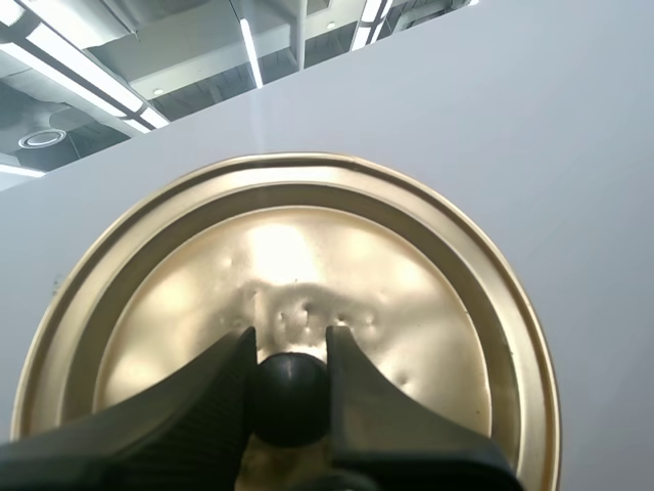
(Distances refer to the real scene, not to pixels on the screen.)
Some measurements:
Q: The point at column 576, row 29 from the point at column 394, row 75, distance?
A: 197 millimetres
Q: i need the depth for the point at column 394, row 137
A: 360 millimetres
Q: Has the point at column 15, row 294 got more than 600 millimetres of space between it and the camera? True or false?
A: false
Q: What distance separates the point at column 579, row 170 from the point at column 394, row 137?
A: 160 millimetres
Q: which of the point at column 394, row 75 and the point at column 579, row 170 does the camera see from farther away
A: the point at column 394, row 75
